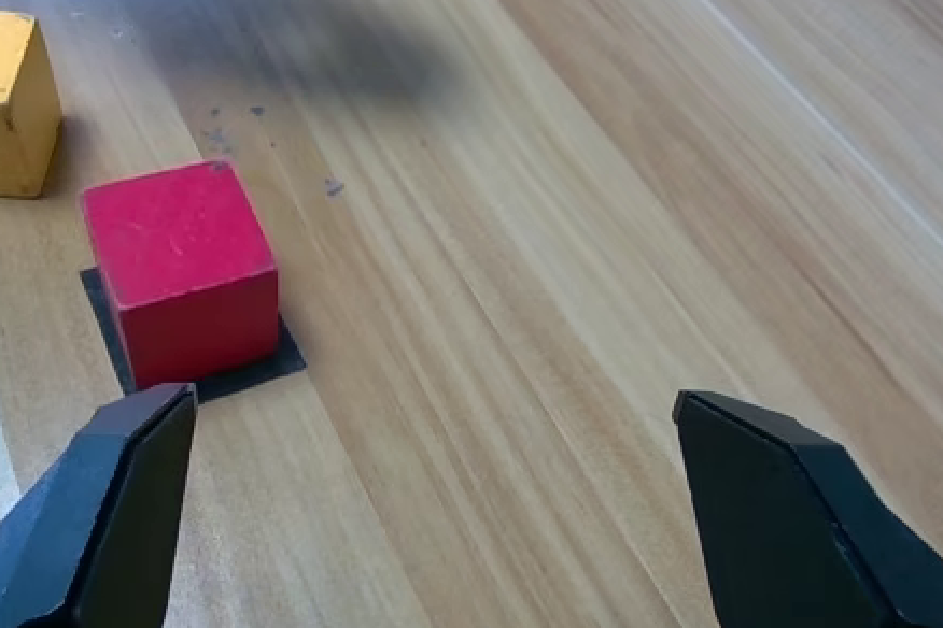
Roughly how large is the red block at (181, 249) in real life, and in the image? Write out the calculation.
Physical size ~ 5.3 cm
Endpoints: (159, 175), (218, 370)
Apparent size = sqrt((218 - 159)**2 + (370 - 175)**2) = 204 px
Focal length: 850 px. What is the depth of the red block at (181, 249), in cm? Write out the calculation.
Distance = focal length * physical size / apparent size = 850 * 5.3 / 204 = 22.1 cm
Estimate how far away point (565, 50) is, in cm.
32.4
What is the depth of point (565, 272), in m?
0.267
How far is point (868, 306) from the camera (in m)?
0.272
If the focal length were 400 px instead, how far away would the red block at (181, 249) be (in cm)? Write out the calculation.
Distance = focal length * physical size / apparent size = 400 * 5.3 / 204 = 10.4 cm
